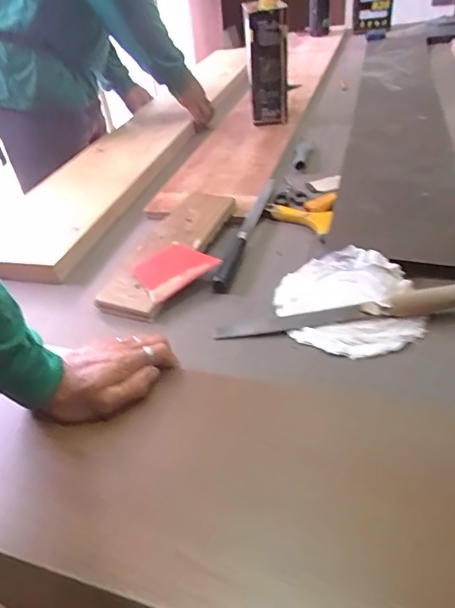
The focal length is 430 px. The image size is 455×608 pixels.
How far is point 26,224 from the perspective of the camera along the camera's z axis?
1117 mm

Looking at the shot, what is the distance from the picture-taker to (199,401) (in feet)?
1.37

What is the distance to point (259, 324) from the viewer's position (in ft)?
1.73

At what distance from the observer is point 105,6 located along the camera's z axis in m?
0.86

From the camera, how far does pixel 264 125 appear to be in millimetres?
1133

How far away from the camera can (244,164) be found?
0.91 meters

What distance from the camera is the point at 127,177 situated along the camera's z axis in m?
0.96

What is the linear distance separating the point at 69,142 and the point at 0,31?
0.24m

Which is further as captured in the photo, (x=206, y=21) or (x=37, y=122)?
(x=206, y=21)

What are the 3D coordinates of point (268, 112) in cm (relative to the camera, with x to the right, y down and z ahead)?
(10.1, -47.2, 106.7)

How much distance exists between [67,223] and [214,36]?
5.884 feet

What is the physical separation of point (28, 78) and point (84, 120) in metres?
0.16

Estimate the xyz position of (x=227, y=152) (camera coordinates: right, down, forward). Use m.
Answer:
(-0.001, -0.343, 0.979)

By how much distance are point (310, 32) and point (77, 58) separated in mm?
1442

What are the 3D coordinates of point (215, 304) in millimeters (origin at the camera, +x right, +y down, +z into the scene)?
(-16, 0, 577)

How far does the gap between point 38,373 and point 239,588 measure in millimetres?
234

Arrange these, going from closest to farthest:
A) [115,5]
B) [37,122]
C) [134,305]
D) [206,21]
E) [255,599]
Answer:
1. [255,599]
2. [134,305]
3. [115,5]
4. [37,122]
5. [206,21]

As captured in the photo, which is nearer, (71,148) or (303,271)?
(303,271)

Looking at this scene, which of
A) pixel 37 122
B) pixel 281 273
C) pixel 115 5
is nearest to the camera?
pixel 281 273

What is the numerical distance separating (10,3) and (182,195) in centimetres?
54.1

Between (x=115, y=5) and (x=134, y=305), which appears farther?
(x=115, y=5)

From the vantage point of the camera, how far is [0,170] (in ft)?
3.82

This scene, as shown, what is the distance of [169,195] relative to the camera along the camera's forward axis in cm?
81.5
